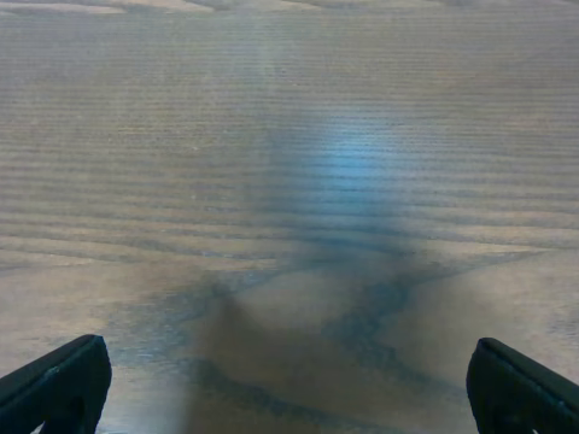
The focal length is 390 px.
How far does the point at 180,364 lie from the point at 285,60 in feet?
0.61

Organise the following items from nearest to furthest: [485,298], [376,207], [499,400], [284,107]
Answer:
[499,400]
[485,298]
[376,207]
[284,107]

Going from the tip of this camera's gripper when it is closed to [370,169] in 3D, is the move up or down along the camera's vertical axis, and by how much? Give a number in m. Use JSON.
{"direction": "up", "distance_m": 0.059}

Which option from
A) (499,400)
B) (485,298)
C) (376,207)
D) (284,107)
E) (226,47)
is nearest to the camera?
(499,400)

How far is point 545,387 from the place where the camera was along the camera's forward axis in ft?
0.23

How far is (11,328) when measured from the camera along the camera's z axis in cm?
17.4

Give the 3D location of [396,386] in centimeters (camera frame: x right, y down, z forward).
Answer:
(4.5, 7.1, 16.4)

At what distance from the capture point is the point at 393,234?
0.19 metres

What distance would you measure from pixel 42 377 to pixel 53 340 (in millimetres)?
119

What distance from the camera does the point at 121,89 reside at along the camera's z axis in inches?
9.26

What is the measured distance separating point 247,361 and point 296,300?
1.33 inches

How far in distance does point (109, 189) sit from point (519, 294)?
8.24 inches

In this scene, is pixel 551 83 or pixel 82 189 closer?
pixel 82 189

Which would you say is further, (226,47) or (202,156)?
(226,47)

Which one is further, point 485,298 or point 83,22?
point 83,22

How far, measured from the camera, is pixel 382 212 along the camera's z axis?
0.20 m

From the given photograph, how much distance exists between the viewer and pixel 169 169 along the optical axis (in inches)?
8.29

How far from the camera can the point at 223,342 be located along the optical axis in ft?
0.56

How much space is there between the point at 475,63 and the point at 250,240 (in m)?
0.18

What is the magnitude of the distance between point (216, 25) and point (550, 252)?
23.8 centimetres

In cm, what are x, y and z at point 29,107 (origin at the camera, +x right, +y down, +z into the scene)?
(-15.5, -6.5, 22.9)

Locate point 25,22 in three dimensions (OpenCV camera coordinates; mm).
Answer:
(-179, -133, 262)

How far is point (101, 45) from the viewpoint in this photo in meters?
0.25

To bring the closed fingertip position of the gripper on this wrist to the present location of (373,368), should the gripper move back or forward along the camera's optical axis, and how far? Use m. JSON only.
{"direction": "forward", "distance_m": 0.072}

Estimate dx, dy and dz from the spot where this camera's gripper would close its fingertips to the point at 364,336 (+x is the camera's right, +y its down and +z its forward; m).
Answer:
(0.035, 0.019, 0.078)

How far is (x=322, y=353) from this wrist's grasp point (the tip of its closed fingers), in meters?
0.08

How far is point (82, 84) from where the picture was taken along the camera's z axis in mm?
237
